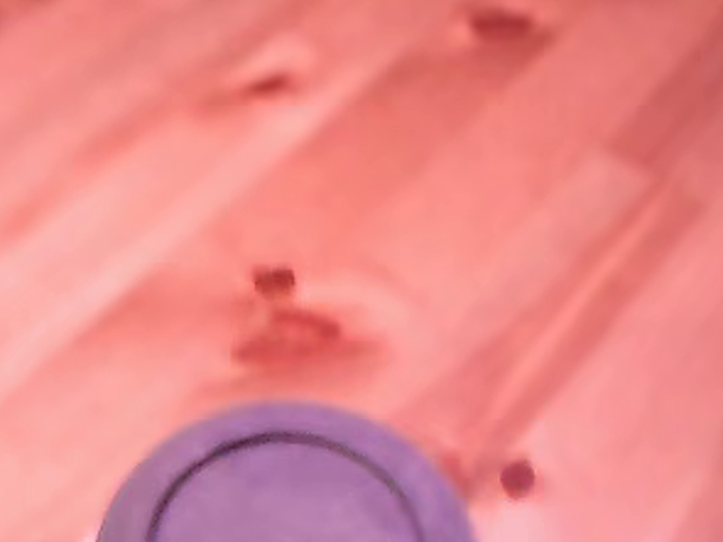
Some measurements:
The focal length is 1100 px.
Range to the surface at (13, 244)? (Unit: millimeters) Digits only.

396

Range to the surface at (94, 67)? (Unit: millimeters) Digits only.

471

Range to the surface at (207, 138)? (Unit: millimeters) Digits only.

445

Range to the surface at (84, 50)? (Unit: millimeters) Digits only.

479

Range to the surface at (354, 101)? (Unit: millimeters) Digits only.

467

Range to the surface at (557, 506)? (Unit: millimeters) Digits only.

339

